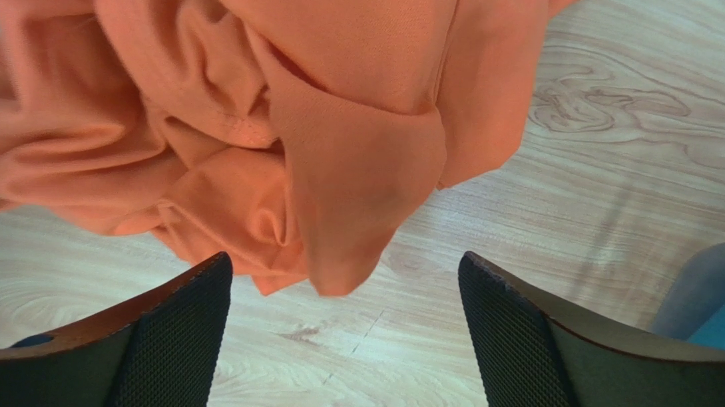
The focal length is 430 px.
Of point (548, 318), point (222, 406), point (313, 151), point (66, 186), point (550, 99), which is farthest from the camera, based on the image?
point (222, 406)

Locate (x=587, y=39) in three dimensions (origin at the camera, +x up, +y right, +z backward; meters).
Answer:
(0.080, 0.110, -0.212)

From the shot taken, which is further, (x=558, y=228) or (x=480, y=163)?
(x=558, y=228)

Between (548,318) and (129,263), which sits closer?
(548,318)

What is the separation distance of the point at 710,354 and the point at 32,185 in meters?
0.222

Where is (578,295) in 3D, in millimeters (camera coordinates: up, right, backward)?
(-52, 122, -246)

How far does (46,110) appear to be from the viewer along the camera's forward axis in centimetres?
16.9

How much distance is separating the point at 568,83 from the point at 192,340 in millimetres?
206

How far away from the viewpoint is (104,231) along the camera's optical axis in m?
0.211

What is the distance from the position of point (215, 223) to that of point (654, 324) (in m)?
0.248

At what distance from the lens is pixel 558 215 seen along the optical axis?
234mm

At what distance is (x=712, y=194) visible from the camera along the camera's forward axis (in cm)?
23.1

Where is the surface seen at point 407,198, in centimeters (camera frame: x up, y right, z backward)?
(0.2, 1.8, -16.9)

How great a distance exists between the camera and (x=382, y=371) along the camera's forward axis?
25.8 cm

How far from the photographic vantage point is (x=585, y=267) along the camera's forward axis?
0.241 meters

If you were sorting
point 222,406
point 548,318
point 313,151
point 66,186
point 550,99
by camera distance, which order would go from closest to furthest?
point 548,318 → point 313,151 → point 66,186 → point 550,99 → point 222,406

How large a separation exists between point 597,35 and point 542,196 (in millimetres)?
83

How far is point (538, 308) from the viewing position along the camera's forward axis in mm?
94

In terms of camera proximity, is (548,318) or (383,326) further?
(383,326)

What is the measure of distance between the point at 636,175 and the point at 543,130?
56 millimetres

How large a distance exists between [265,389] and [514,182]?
191 millimetres

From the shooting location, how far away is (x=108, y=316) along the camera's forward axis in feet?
0.295

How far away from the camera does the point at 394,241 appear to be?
0.238m
